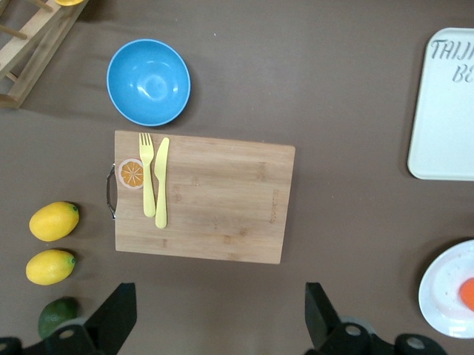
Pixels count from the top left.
From the tips of the fingers, how far is it to the cutting board at (227, 186)? Answer in a sentence. -> The gap from the gripper tips to the cutting board at (227, 186) is around 379 mm.
If the hand keeps moving straight where it points, how far until the fingertips are level with the orange at (130, 169)? Answer in a sentence. -> Depth-wise, along the approach, the orange at (130, 169) lies in front of the fingers by 369 mm.
What planar nudge makes the fingers point straight at the orange at (130, 169)? Answer in a sentence. -> Aiming the tool tip at the orange at (130, 169) without moving forward requires 190 mm left and 50 mm up.
